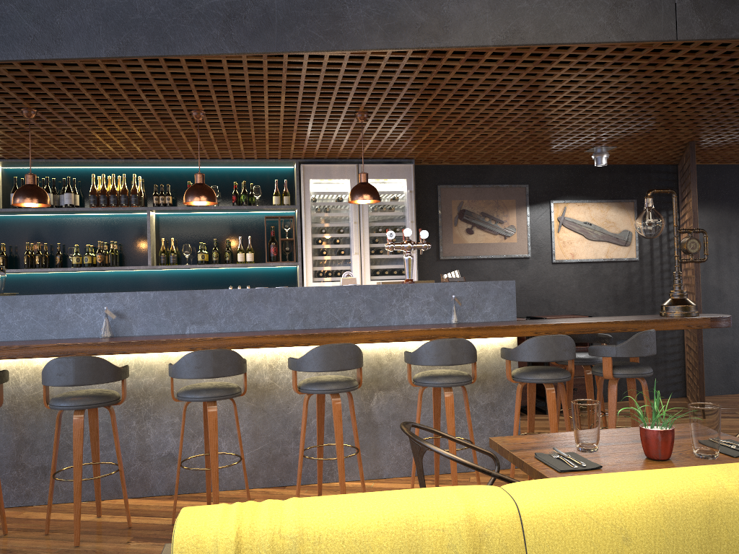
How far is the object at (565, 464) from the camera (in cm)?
221.2
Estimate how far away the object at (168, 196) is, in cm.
635.5
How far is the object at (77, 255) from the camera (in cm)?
624.9
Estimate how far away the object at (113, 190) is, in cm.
628.0
